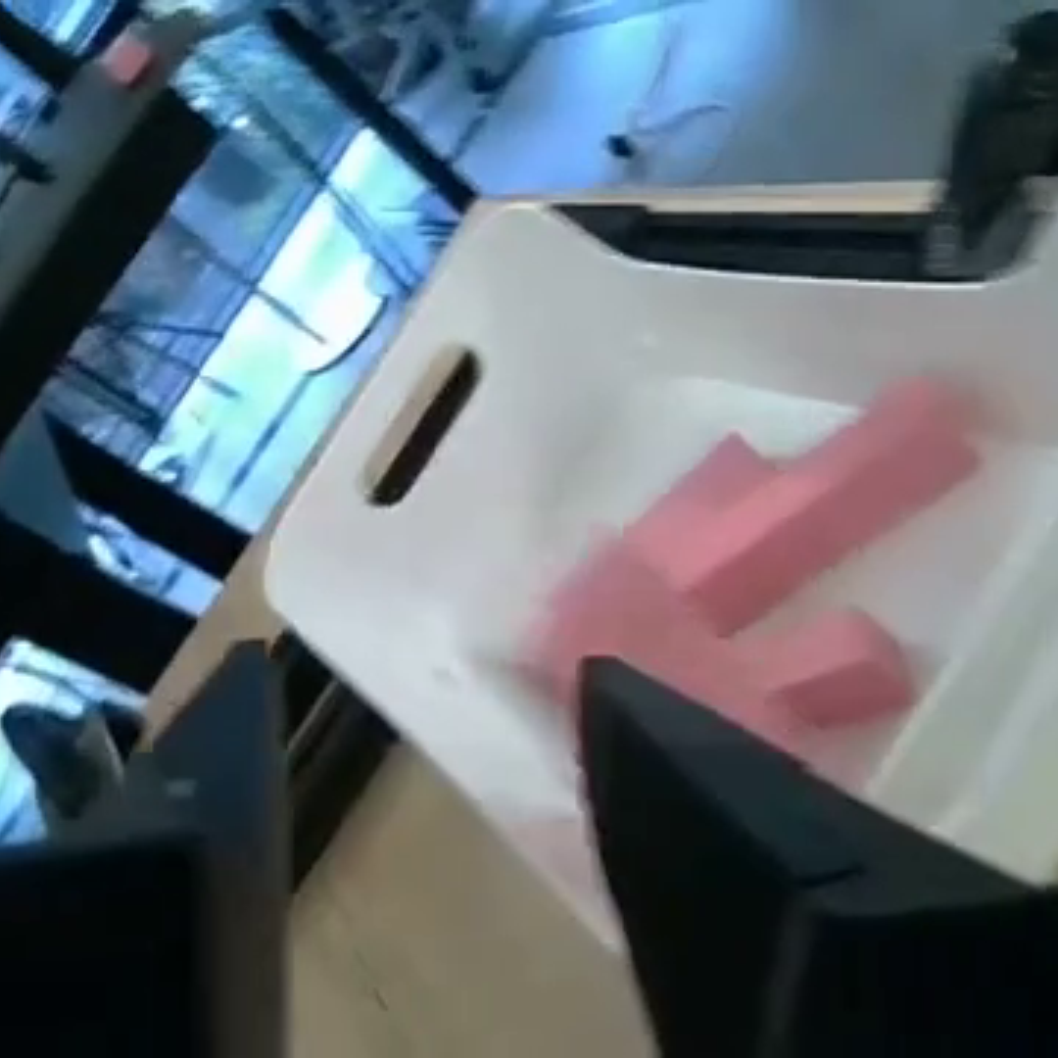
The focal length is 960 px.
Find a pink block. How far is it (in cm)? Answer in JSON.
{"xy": [894, 459], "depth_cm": 21.9}
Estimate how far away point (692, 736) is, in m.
0.08
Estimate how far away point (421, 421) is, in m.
0.32
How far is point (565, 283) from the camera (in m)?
0.29
